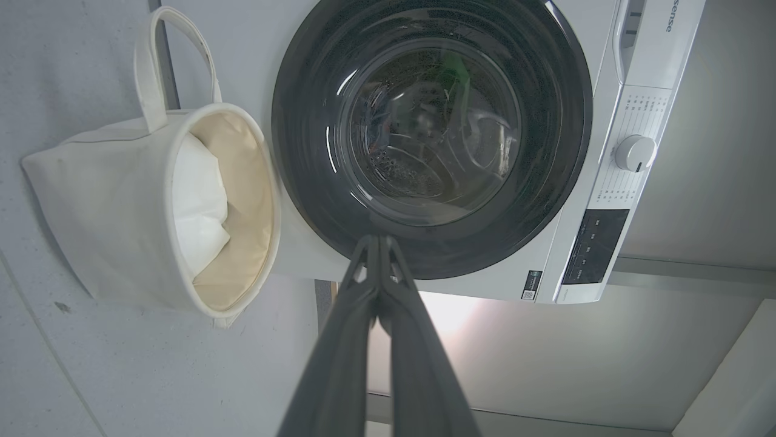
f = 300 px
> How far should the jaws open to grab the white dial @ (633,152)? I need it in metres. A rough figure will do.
about 0.06 m
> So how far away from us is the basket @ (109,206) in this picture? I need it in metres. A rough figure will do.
about 0.32 m
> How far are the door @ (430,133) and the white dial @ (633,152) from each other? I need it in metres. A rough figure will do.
about 0.31 m
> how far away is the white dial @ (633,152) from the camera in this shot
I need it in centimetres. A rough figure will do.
about 44 cm
